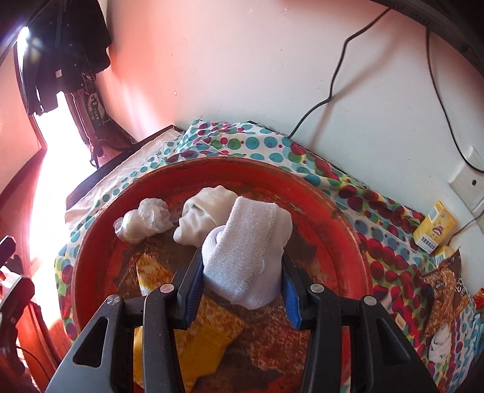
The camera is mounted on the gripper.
Operator: How wide does the hand have to open to take the rolled white sock?
A) 4cm B) 17cm C) 34cm D) 9cm
Robot: A
Operator: which of the round red tray and the rolled white sock does the camera see from farther away
A) the rolled white sock B) the round red tray
Robot: B
Operator: When you look at this picture and think about how far things are from the camera, which would you say is nearer, the yellow snack packet or the knotted white cloth ball?
A) the yellow snack packet B) the knotted white cloth ball
Robot: A
Operator: What is the distance between the knotted white cloth ball at (197, 215) and the rolled white sock at (242, 251), measured point to point?
A) 19cm B) 10cm
Robot: B
